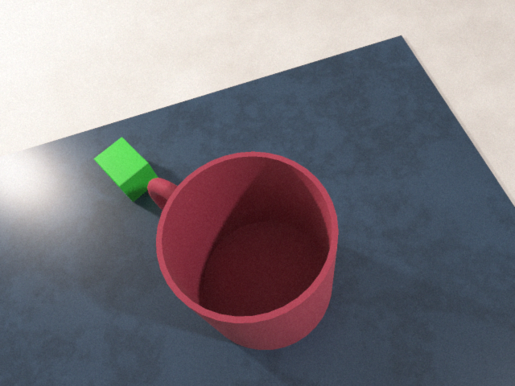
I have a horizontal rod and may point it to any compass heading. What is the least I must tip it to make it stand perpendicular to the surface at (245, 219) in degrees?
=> 0
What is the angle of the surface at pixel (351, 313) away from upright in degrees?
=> 90
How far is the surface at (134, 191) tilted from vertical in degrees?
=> 0
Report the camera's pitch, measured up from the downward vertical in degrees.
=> 29
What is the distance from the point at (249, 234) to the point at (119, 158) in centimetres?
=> 11.6
